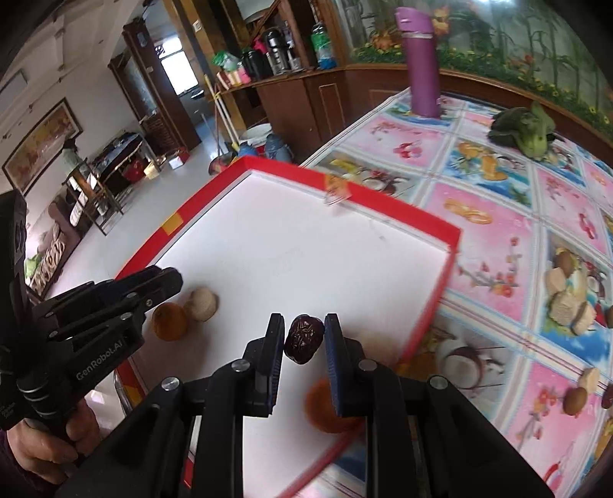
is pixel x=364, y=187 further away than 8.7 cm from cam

Yes

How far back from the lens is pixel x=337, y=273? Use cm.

Around 18.2 cm.

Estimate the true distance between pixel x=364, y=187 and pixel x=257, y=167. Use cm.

Around 14.8 cm.

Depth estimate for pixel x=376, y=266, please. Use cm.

The camera is 17.9 cm from pixel x=376, y=266.

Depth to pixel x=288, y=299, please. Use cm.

Looks like 17.7 cm.

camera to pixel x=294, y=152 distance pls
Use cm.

It's 159.8 cm away.

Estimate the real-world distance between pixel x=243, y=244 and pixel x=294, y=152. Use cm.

They're about 157.4 cm apart.

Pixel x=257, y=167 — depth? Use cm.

27.6 cm, roughly.

